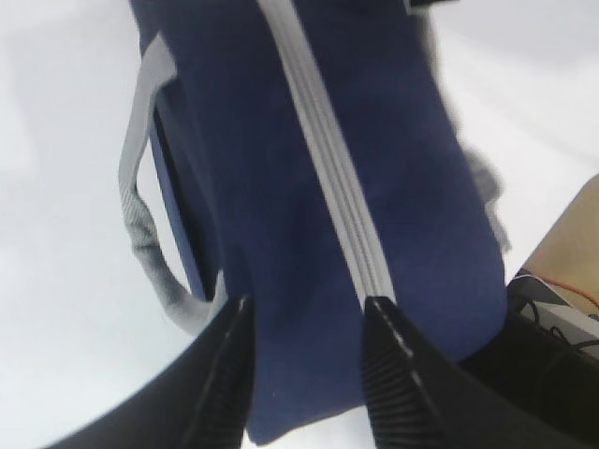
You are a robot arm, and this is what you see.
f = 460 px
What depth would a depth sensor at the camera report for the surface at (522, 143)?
402 mm

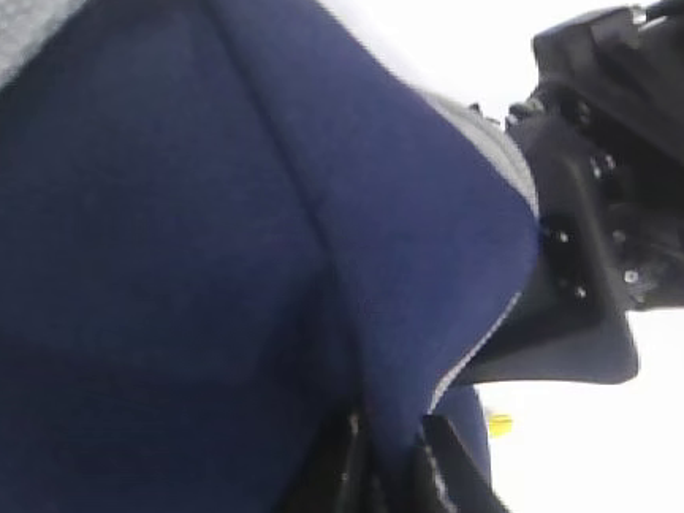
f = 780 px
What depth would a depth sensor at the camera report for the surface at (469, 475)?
95 mm

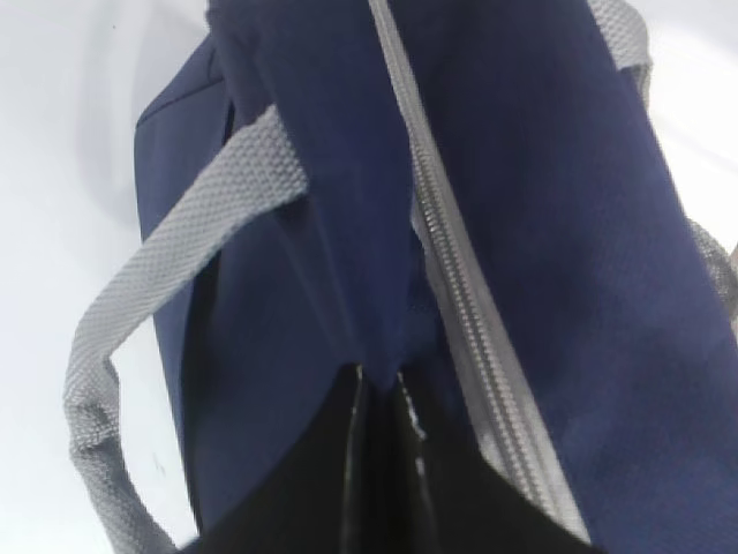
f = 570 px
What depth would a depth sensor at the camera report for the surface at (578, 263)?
131 mm

